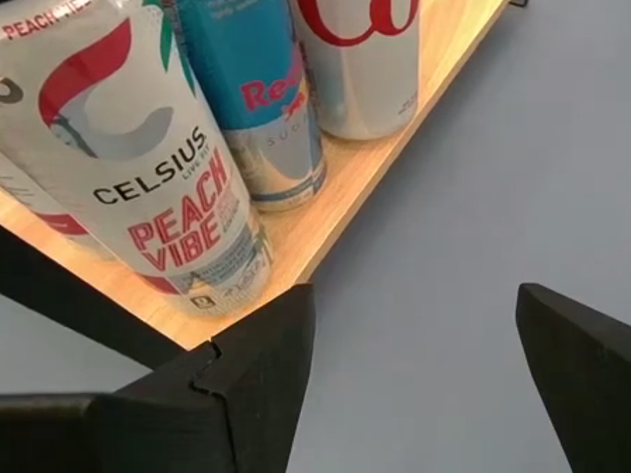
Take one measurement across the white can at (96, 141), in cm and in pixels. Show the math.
Physical span ~ 5.1 cm
Edge pixels: (49, 193), (178, 54)
Apparent span = sqrt((178 - 49)**2 + (193 - 54)**2) = 190 px
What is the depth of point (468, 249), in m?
0.273
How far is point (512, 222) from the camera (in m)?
0.282
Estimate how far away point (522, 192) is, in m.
0.293
